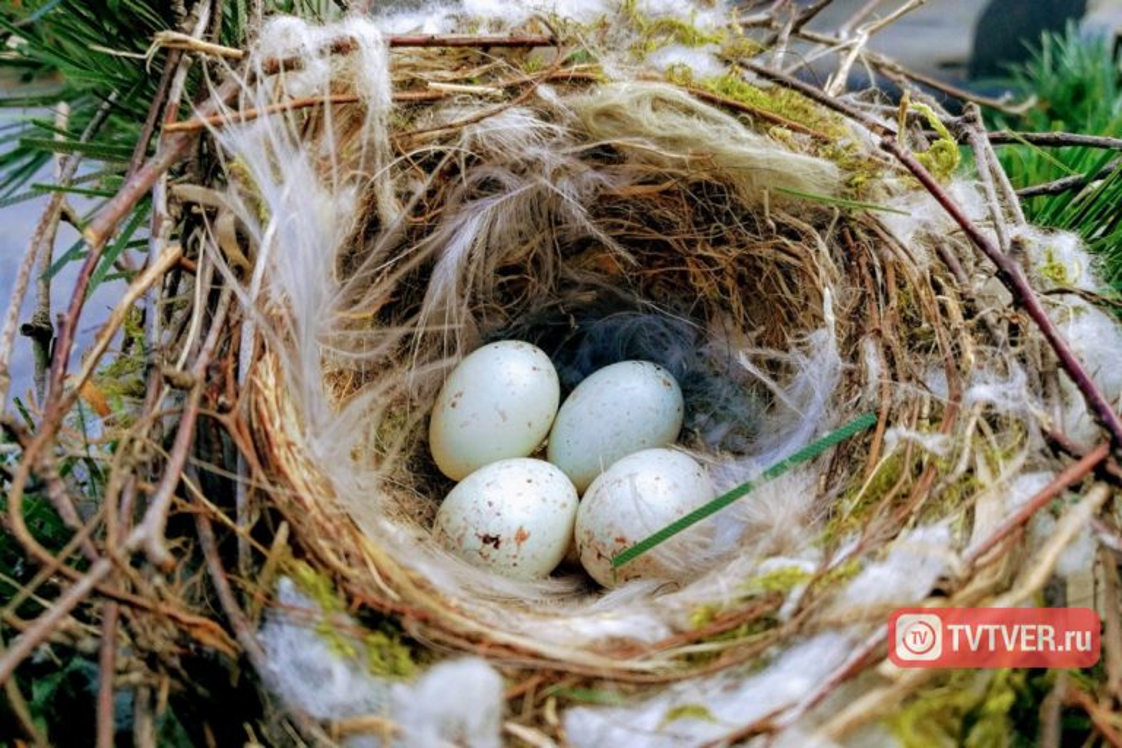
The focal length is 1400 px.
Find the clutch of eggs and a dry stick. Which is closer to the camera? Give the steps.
Clutch of eggs: pixel (579, 452), depth ~ 19.6 cm
Dry stick: pixel (979, 240), depth ~ 16.1 cm
Compare the depths: 16.1 < 19.6
Answer: dry stick
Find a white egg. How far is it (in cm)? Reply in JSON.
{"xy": [510, 517], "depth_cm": 18.1}
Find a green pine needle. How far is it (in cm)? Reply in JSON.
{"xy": [747, 487], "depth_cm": 16.2}
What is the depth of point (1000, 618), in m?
0.14
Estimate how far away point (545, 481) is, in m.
0.19
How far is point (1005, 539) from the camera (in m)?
0.14
